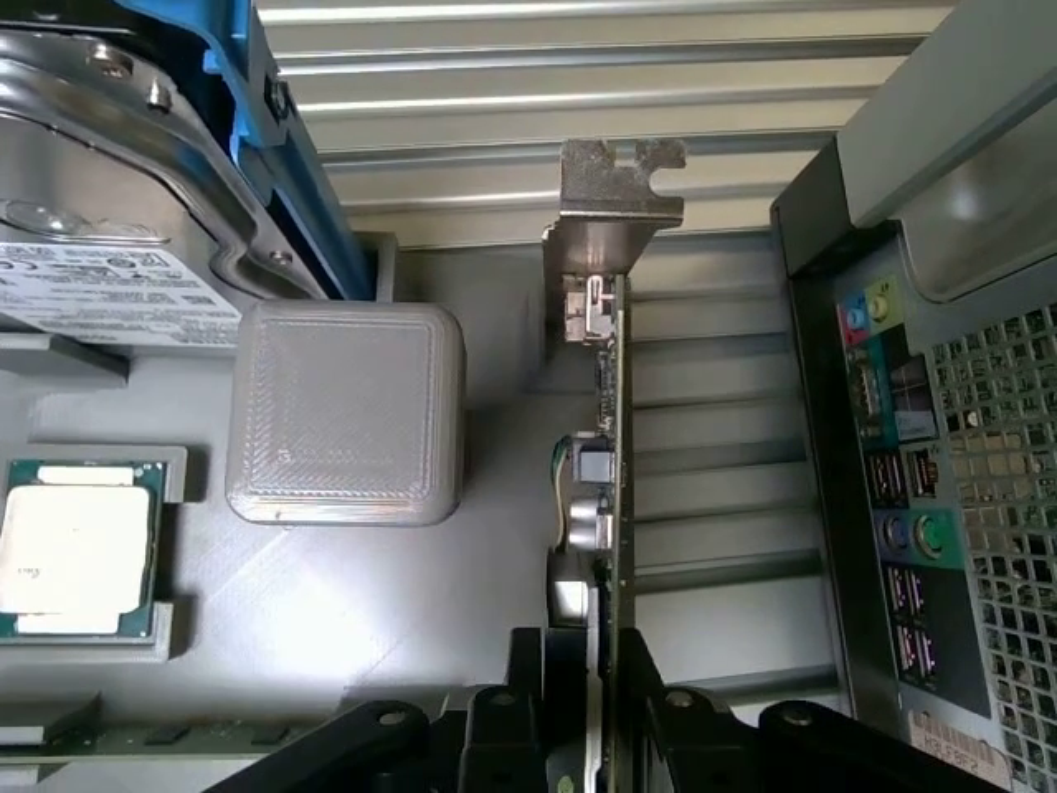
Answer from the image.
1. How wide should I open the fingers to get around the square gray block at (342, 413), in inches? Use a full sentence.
Edge to edge, the square gray block at (342, 413) spans 1.1 inches.
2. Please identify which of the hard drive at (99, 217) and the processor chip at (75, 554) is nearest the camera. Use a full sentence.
Between the processor chip at (75, 554) and the hard drive at (99, 217), the nearer to the camera turns out to be the hard drive.
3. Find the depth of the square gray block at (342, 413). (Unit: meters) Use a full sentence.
Measured from the camera, the square gray block at (342, 413) is 0.076 meters away.
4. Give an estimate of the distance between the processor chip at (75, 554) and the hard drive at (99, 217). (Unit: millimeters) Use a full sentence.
Measured point to point, the processor chip at (75, 554) and the hard drive at (99, 217) are 124 millimeters apart.
